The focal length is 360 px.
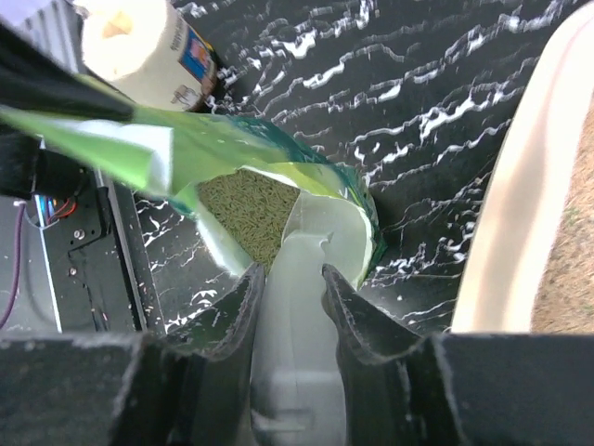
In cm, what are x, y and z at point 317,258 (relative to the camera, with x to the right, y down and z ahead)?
(0.7, 1.3, 14.4)

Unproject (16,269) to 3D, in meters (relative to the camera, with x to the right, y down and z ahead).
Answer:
(-0.433, 0.065, 0.546)

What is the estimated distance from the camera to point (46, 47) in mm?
575

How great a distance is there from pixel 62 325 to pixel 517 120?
1.965ft

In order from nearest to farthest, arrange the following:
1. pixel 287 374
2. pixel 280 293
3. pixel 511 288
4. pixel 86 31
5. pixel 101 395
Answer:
pixel 101 395
pixel 287 374
pixel 280 293
pixel 511 288
pixel 86 31

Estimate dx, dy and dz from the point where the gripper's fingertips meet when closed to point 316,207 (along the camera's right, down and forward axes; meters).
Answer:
(0.010, -0.029, 0.033)

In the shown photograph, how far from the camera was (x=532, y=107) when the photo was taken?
28.7cm

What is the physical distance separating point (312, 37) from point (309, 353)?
439 mm

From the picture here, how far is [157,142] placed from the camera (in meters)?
0.154

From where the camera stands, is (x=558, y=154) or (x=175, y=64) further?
(x=175, y=64)

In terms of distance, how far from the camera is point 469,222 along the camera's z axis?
37.1 centimetres

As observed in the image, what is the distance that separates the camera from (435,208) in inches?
15.02

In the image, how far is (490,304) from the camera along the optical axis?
256 mm

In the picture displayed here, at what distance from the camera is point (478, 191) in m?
0.371

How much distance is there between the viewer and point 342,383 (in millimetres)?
86

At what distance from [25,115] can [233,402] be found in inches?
6.12

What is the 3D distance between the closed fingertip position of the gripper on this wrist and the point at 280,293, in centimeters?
2.9

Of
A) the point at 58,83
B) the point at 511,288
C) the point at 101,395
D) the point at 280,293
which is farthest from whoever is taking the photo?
the point at 511,288

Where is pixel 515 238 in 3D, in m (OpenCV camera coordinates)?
(0.147, 0.008, 0.247)

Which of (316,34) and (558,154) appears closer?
(558,154)

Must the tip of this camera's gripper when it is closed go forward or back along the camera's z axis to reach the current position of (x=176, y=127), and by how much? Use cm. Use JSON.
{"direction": "forward", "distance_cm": 4.9}

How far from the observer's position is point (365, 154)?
0.410 meters

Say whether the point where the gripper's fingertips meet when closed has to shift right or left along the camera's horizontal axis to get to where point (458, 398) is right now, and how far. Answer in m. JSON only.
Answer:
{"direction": "right", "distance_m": 0.016}

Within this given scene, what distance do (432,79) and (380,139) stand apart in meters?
0.086

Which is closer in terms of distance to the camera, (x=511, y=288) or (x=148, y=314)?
(x=511, y=288)

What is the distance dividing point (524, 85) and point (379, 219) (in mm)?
201

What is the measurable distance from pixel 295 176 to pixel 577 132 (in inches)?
7.60
